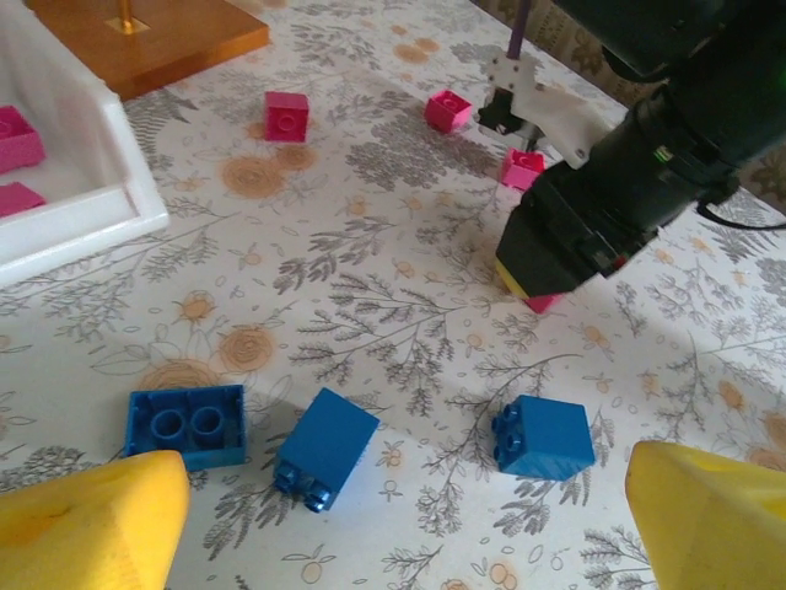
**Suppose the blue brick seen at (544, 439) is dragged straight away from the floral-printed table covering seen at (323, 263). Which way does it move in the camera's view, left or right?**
right

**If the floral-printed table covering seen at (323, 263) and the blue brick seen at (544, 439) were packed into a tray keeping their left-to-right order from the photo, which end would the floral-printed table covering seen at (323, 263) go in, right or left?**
left

